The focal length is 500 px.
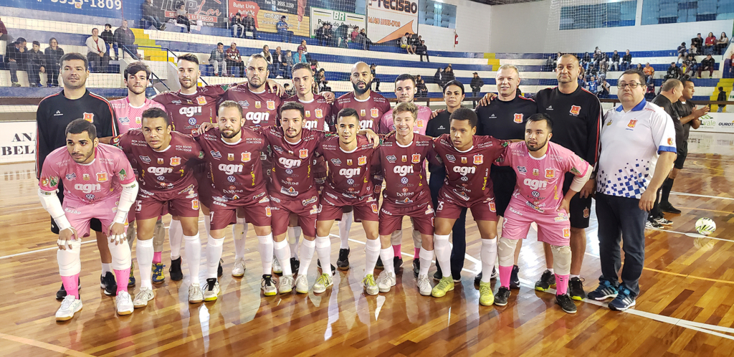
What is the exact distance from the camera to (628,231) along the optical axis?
166 inches

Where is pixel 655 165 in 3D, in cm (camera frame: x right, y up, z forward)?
(244, 11, 420)

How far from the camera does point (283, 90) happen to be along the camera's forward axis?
5477 millimetres

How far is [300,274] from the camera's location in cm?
475

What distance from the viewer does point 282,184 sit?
4.70 metres

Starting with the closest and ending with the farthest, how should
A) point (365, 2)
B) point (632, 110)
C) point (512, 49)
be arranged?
1. point (632, 110)
2. point (365, 2)
3. point (512, 49)

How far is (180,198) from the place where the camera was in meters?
4.47

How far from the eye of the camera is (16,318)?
13.3ft

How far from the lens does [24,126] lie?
11.6 metres

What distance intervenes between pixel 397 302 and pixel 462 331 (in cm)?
74

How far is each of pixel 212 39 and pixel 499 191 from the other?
15124 millimetres

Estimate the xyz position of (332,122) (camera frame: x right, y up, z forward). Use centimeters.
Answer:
(-40, 64, 565)

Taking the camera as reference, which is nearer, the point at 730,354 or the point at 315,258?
the point at 730,354

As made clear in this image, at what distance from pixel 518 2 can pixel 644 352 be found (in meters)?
28.6

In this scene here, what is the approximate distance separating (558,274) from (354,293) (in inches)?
72.8

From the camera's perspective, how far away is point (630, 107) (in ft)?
13.9

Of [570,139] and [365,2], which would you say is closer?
[570,139]

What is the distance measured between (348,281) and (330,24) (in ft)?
61.3

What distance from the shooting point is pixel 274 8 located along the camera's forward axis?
65.8 feet

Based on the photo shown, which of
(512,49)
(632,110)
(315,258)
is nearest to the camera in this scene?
(632,110)

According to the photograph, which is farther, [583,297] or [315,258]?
[315,258]

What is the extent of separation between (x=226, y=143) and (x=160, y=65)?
12344mm

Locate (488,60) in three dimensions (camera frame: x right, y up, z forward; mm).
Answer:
(6666, 6469, 27250)
